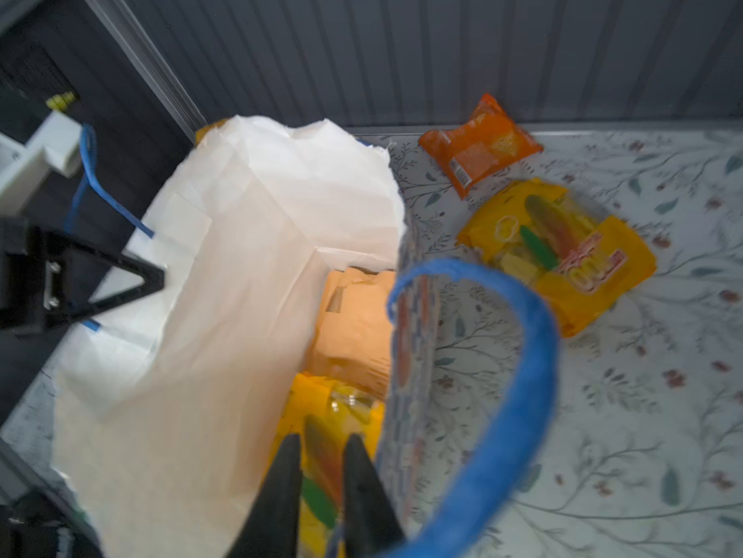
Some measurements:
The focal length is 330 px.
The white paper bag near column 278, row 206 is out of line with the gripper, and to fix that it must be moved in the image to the right.
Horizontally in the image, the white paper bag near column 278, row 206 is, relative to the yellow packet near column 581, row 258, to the left.
